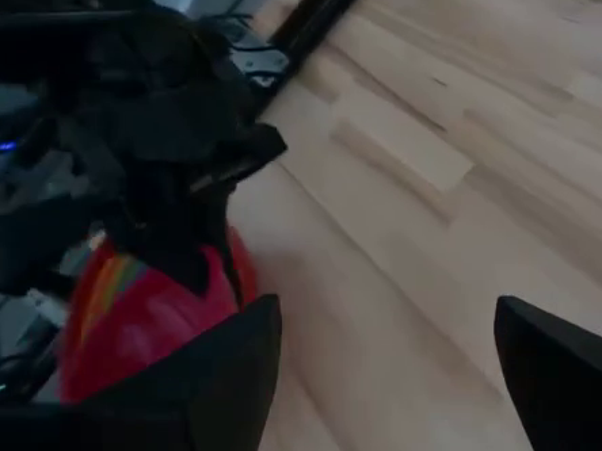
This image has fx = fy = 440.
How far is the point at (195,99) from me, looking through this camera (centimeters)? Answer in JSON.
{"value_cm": 23.4}
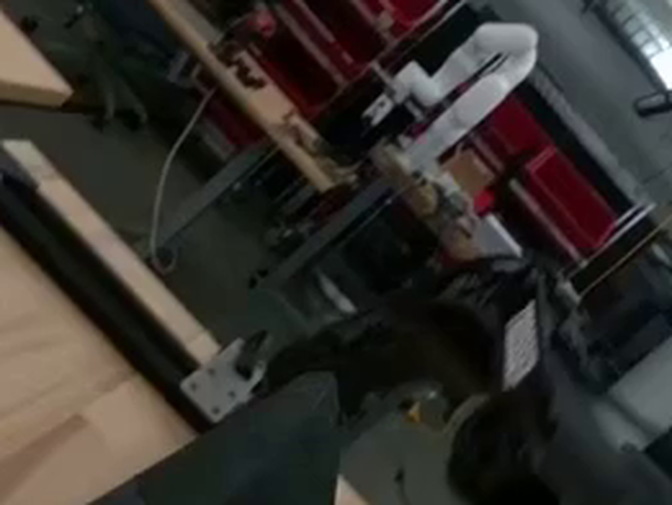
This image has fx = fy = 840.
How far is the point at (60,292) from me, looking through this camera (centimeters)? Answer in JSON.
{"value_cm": 81.5}
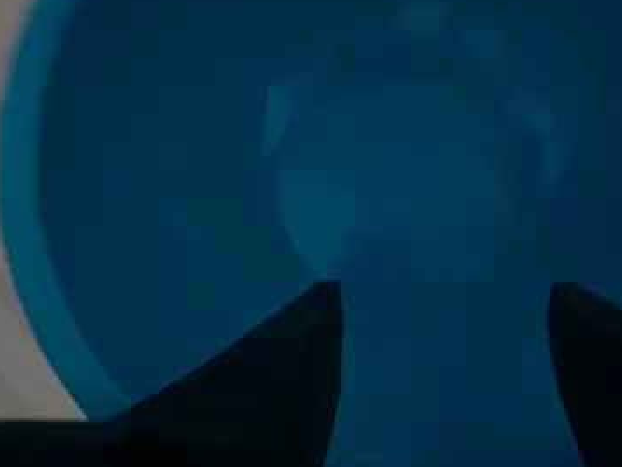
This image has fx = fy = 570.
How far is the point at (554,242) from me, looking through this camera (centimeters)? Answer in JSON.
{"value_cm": 14.3}
